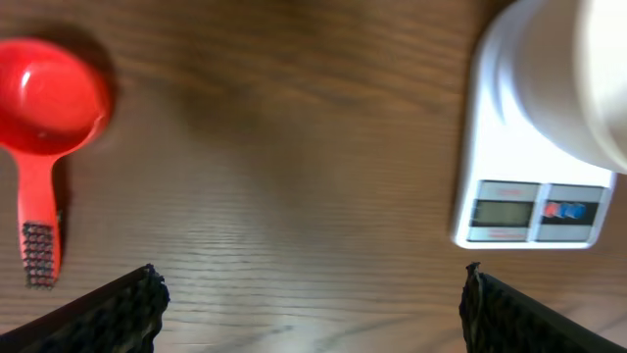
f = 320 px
<question>Which direction, right or left, would a camera pan that heads away from the white scale at (x=534, y=195)?</question>
<answer>Left</answer>
<question>Suppose the picture is shown in a mirror. Does the scoop at (x=55, y=104) then appear on the left?</question>
<answer>No</answer>
